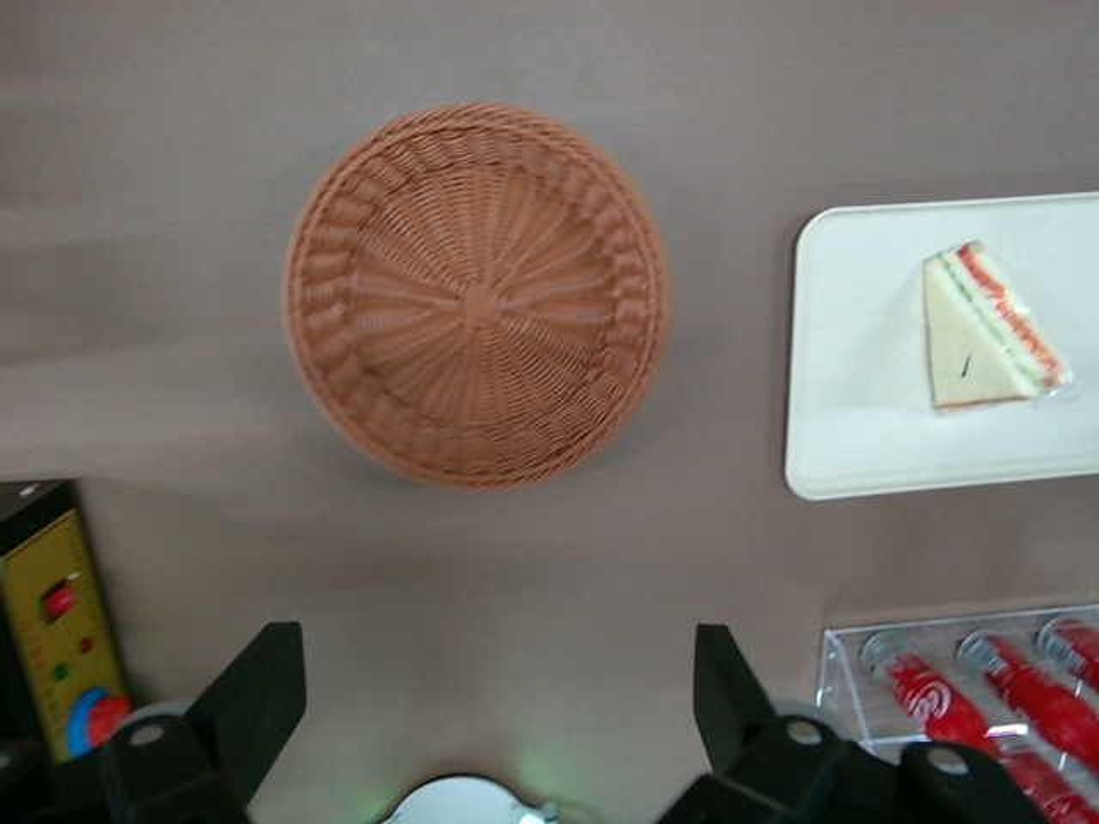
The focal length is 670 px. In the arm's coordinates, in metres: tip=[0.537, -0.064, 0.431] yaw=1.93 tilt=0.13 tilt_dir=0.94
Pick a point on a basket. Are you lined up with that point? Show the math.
Basket: pixel (478, 273)
Spot straight below the gripper: (501, 351)
Offset right in the picture ≈ -0.017 m
Offset up in the picture ≈ 0.064 m
Picture right, in the arm's axes = (cos(yaw), sin(yaw)) = (cos(1.93), sin(1.93)) = (-0.352, 0.936)
Picture up, in the arm's axes = (-sin(yaw), cos(yaw)) = (-0.936, -0.352)
Move = offset right × picture right + offset up × picture up = -0.017 × (-0.352, 0.936) + 0.064 × (-0.936, -0.352) = (-0.054, -0.038) m
Goal = tip + move = (0.537, -0.064) + (-0.054, -0.038) = (0.483, -0.102) m
Length of the move = √((-0.054)² + (-0.038)²) = 0.066 m
Lined up (within 0.02 m)? 0.066 ≥ 0.02, so no
